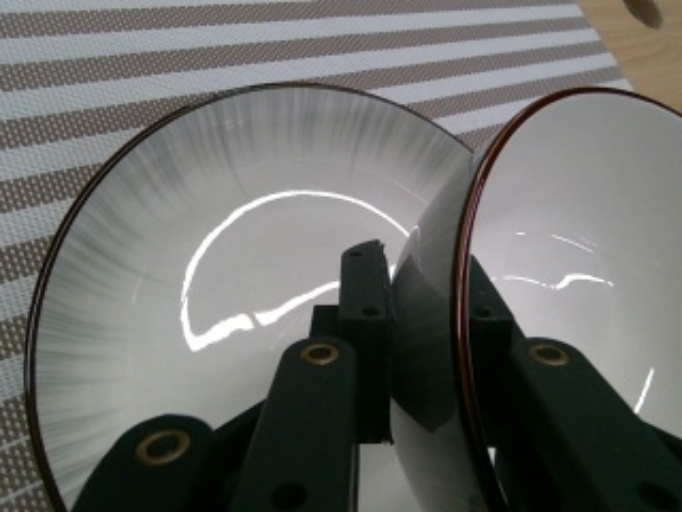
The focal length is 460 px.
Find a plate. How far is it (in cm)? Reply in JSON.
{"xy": [284, 173], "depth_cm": 17.8}
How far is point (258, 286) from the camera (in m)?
0.166
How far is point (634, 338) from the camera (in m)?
0.168
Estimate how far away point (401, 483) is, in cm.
16.3
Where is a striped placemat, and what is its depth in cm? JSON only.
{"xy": [45, 75], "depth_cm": 16.6}
